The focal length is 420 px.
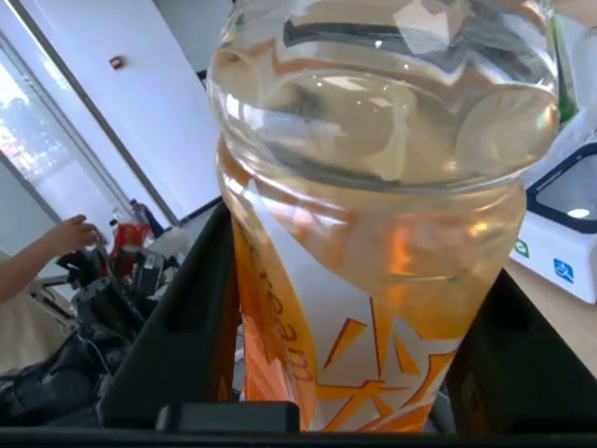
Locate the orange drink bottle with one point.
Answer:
[387, 211]

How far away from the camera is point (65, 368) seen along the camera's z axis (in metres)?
0.638

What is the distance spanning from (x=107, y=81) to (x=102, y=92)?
0.112 meters

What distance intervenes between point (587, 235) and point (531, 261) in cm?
6.6

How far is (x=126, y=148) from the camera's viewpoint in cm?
389.2

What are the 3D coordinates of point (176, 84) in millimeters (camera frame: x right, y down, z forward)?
(-1104, -1258, 3781)

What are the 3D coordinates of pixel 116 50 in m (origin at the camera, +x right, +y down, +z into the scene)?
(-1.569, -1.498, 3.598)

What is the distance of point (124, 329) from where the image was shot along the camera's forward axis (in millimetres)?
673

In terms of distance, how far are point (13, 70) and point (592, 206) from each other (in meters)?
4.306

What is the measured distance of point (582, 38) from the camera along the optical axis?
470mm

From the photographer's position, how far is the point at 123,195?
13.356 feet

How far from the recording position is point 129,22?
3.559 metres

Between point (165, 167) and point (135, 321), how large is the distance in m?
3.535

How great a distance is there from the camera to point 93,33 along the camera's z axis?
11.551 feet

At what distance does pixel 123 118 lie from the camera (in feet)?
12.449

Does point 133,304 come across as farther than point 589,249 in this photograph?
Yes

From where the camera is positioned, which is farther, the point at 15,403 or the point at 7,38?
the point at 7,38

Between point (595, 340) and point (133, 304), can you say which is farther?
point (133, 304)
